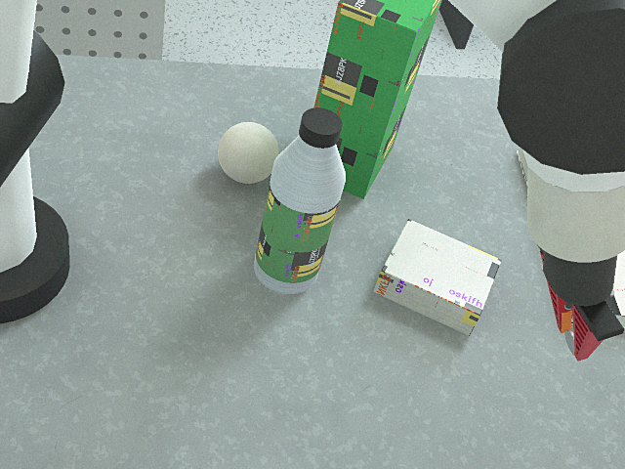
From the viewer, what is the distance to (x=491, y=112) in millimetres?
934

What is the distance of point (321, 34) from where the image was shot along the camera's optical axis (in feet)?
8.533

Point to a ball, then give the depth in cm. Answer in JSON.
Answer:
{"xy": [247, 152], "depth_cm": 74.7}

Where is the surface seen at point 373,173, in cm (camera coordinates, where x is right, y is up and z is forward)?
(5.8, 5.8, 78.9)

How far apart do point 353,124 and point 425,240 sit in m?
0.122

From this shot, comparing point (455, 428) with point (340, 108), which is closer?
point (455, 428)

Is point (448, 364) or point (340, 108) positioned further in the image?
point (340, 108)

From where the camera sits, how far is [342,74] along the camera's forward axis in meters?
0.718

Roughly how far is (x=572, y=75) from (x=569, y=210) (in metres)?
0.104

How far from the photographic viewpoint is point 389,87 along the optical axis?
27.85 inches

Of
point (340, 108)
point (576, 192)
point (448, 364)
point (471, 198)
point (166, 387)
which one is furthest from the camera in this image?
point (471, 198)

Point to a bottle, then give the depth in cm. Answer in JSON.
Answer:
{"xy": [301, 205], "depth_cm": 62.9}

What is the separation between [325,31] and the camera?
261.6cm

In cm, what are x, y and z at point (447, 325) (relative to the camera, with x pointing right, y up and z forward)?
(11.6, -7.8, 71.4)

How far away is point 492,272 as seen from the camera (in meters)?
0.726

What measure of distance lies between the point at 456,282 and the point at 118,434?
0.302 m

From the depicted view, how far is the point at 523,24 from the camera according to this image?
0.375m

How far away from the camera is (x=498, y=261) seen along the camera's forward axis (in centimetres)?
73.6

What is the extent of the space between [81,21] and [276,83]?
3.865ft

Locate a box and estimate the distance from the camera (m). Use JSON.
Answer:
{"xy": [372, 78], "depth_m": 0.708}
